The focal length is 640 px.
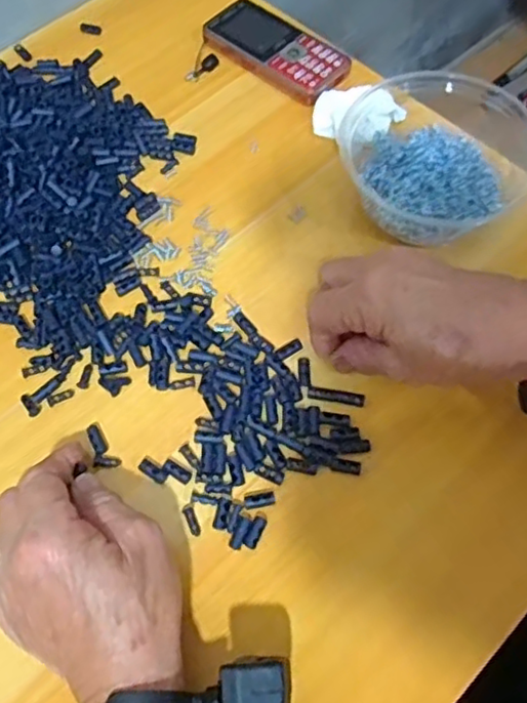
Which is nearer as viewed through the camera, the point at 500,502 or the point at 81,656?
the point at 81,656

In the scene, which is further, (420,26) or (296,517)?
(420,26)

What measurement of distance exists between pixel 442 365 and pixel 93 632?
0.720 ft

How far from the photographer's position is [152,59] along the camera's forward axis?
0.56 meters

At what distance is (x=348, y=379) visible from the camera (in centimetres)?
42.5

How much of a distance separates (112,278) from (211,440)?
14.1 centimetres

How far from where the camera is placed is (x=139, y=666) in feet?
0.99

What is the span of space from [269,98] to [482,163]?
18.3 centimetres

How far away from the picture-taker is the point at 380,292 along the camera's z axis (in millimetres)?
352

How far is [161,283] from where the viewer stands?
1.498 feet

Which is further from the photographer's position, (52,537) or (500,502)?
(500,502)

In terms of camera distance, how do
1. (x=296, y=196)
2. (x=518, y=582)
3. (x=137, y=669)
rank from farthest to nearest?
(x=296, y=196), (x=518, y=582), (x=137, y=669)

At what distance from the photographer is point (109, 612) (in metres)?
0.30

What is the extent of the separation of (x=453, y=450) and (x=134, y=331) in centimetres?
22.1

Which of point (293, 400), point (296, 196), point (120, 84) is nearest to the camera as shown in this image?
point (293, 400)

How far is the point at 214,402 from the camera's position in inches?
16.38

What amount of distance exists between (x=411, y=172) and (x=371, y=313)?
17.6 cm

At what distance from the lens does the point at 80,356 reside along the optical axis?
1.421 ft

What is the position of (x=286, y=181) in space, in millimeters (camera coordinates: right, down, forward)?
(18, -133, 499)

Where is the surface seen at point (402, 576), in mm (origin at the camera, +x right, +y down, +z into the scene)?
(79, 128, 375)

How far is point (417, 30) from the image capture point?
1127 millimetres

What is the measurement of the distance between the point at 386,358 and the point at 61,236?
0.25 m

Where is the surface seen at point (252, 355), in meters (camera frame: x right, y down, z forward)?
(-0.007, 0.002, 0.430)
